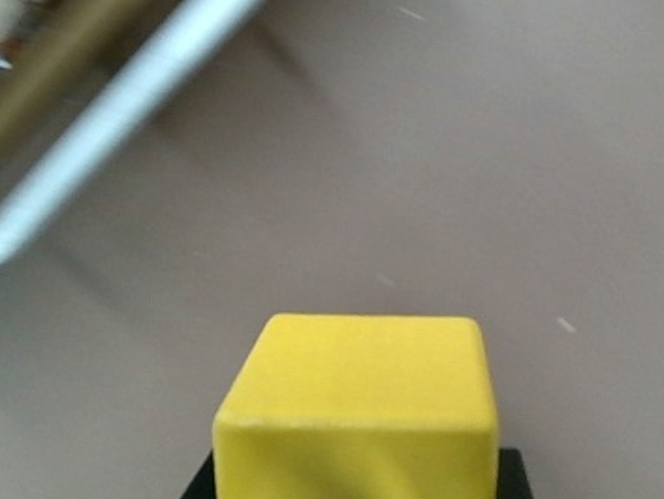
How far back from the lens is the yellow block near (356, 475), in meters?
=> approx. 0.135 meters
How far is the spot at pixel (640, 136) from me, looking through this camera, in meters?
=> approx. 0.368 meters
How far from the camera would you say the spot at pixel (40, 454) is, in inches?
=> approx. 18.1 inches
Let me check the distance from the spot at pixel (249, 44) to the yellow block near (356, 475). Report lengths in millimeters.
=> approx. 303 millimeters
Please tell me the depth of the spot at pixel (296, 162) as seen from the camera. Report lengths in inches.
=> approx. 15.8 inches
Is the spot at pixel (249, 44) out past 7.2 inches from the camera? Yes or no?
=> yes
